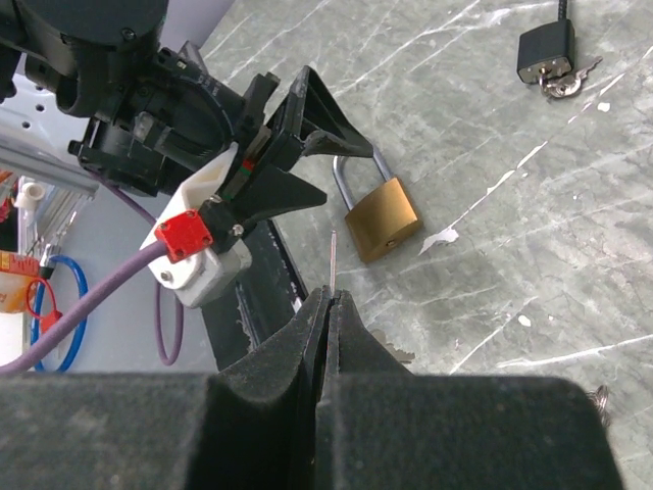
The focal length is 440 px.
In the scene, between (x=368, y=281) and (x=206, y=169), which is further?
(x=368, y=281)

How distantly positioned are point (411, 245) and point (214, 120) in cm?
16.6

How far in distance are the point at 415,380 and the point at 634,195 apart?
0.27 m

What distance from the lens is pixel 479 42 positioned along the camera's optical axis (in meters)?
0.34

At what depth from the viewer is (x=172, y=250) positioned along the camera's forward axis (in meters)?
0.21

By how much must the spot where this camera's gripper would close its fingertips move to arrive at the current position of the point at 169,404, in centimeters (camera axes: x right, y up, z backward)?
(-1.3, 0.6, 11.7)

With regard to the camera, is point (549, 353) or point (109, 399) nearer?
point (109, 399)

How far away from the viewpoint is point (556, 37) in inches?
10.92

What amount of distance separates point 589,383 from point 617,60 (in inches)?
7.84

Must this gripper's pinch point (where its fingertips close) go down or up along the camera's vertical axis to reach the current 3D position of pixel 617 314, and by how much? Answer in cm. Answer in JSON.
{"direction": "down", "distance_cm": 2.1}

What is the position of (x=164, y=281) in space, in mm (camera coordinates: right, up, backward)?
(-82, -18, -229)

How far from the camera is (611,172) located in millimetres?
254

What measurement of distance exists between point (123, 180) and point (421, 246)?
0.881 ft

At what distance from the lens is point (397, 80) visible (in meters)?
0.39

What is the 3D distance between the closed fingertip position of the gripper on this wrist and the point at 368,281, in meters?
0.20

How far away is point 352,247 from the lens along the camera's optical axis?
370 mm

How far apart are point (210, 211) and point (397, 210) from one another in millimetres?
155

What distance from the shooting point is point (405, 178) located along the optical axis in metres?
0.35

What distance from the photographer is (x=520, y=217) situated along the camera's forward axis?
11.16 inches

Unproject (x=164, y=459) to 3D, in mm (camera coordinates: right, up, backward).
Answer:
(-11, -14, -30)

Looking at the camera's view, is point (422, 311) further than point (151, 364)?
No

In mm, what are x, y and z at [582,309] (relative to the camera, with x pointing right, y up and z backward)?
(147, -37, -247)

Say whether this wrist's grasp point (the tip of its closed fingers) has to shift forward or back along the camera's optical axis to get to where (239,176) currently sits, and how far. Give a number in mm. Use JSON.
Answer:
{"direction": "forward", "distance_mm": 104}

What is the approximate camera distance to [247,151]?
250 mm

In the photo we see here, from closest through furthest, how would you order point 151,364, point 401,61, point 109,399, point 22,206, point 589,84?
point 109,399 → point 589,84 → point 401,61 → point 151,364 → point 22,206

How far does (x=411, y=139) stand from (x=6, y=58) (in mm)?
265

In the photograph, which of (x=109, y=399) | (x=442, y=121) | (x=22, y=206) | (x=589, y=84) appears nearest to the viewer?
(x=109, y=399)
